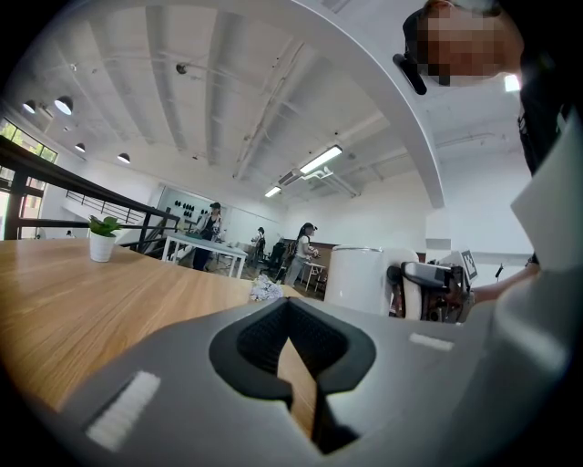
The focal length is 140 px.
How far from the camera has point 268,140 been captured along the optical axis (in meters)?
3.321

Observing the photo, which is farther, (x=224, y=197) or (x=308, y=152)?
(x=224, y=197)

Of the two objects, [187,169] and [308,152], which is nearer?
[308,152]

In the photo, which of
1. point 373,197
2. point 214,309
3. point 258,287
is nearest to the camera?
point 214,309

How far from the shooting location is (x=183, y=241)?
66.57 inches

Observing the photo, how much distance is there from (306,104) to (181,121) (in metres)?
3.937

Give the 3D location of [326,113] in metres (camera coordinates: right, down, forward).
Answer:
(0.713, -2.256, 2.106)

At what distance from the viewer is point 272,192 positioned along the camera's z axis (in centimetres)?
509.3

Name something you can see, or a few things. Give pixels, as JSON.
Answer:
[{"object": "kettle", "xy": [357, 279]}]

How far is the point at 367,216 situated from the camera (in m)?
3.225

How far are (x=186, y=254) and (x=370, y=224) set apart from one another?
5.020 m

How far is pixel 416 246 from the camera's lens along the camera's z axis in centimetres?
211.2

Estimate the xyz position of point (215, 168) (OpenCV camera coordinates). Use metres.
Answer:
(-3.286, -2.814, 5.384)

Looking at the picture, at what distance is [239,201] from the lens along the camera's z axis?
229.81 inches

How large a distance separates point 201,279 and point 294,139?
3554 millimetres

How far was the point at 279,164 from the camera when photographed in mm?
4283

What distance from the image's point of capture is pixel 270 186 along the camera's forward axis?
5918 millimetres

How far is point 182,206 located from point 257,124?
5.296 metres
